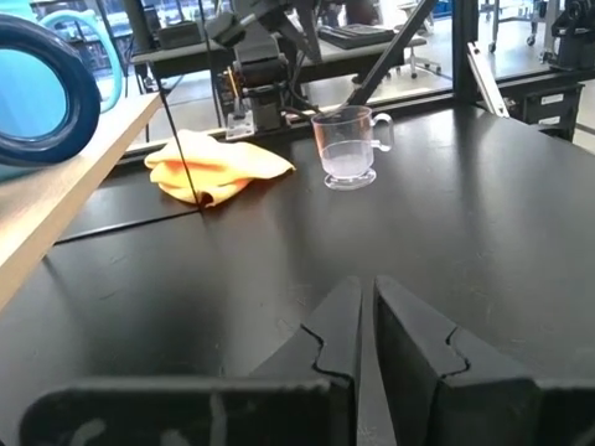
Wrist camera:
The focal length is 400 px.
**Question:** For the orange cloth near (x=218, y=167) and the spot at pixel (x=352, y=300), whose distance to the camera is larger?
**Answer:** The orange cloth near (x=218, y=167).

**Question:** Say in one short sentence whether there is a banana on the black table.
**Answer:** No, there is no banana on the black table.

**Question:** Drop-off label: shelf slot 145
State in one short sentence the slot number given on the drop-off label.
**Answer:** The slot number is 145.

**Question:** So how far is the spot at pixel (x=352, y=300) from the orange cloth near (x=218, y=167) in cm? A rough figure will do.
**Answer:** 47 cm.

**Question:** From where the camera is, is the spot at pixel (x=268, y=320) the more distant one compared to the spot at pixel (x=27, y=179)?
**Answer:** Yes.

**Question:** What's the depth to the spot at pixel (x=24, y=394) in cm? A rough figure will do.
**Answer:** 30 cm.

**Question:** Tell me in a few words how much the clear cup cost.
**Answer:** Can't tell from the photo.

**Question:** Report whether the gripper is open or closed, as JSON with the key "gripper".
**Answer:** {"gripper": "closed"}

